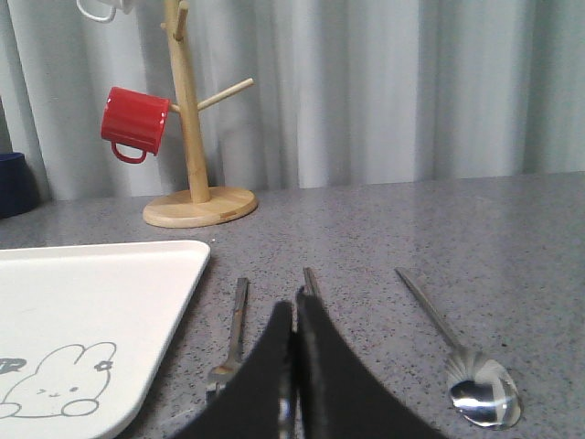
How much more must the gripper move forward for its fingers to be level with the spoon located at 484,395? 93 mm
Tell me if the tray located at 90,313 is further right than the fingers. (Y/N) N
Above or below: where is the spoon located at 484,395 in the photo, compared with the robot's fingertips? below
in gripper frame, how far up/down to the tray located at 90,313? down: 133 mm
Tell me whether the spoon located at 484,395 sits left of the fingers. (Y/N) N
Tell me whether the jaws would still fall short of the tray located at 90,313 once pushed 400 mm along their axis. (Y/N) N
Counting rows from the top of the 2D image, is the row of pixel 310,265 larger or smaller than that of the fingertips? smaller
